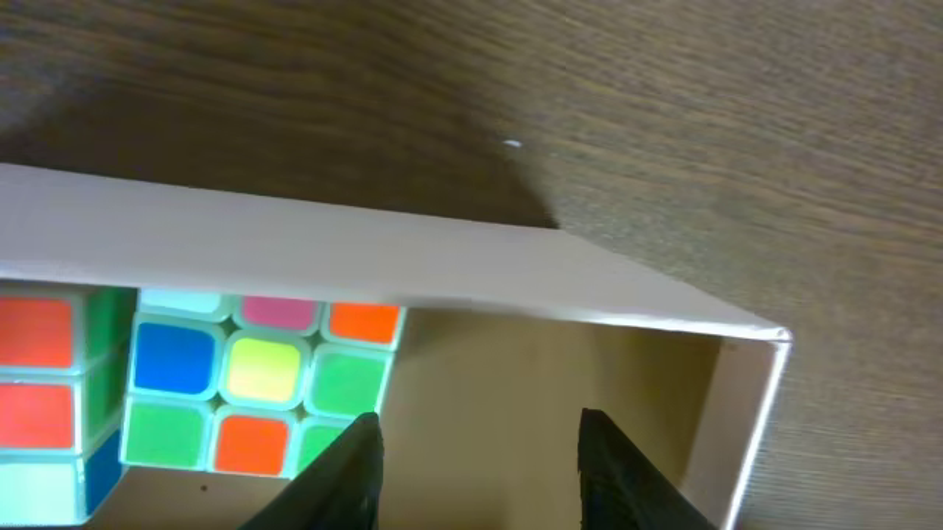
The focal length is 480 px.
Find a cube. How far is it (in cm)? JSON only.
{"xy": [361, 324], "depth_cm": 10.8}
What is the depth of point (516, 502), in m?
0.195
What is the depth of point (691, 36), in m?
0.170
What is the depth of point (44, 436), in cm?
10.1
